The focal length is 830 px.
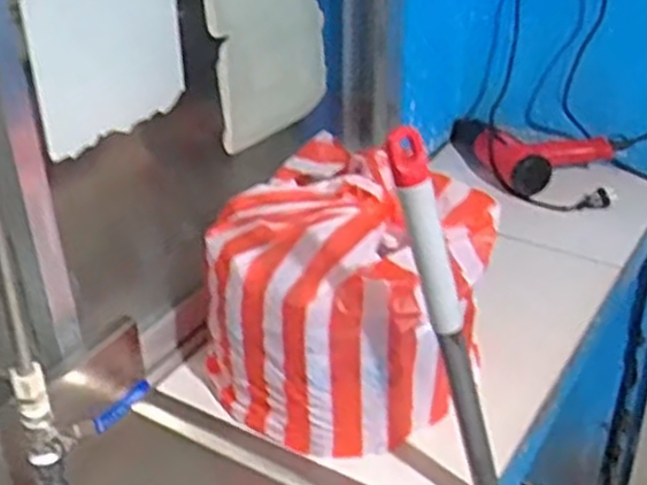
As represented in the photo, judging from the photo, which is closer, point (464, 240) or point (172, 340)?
point (464, 240)

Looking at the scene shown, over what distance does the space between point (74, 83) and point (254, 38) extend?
252mm

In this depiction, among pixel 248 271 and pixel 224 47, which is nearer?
pixel 248 271

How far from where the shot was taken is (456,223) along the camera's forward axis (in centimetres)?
92.6

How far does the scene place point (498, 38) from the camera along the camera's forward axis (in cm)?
157.9

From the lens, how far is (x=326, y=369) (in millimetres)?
874

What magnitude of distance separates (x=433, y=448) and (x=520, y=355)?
0.71 metres

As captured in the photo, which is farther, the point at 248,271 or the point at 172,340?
the point at 172,340

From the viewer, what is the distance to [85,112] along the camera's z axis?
0.94 meters

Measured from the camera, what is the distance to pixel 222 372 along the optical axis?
39.51 inches

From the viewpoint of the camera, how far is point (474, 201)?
948 millimetres

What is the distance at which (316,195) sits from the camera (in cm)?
99.2

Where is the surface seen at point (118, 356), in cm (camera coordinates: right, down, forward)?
(-24.0, 13.4, 97.0)

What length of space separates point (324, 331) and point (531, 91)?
37.35 inches

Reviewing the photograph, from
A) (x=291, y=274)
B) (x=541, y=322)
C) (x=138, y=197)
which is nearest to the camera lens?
(x=291, y=274)

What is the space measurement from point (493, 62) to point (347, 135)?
32.4cm

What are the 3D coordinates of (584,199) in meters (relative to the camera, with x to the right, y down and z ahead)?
(0.463, -0.077, 1.500)

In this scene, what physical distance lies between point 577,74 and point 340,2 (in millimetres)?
455

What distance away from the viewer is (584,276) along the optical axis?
141.5 cm

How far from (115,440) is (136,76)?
1.440 feet

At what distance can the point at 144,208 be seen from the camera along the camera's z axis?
99.6cm

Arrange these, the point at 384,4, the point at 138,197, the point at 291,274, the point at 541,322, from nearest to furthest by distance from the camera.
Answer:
the point at 291,274, the point at 138,197, the point at 384,4, the point at 541,322

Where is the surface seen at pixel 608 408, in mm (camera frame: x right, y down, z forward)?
(628, 366, 1864)
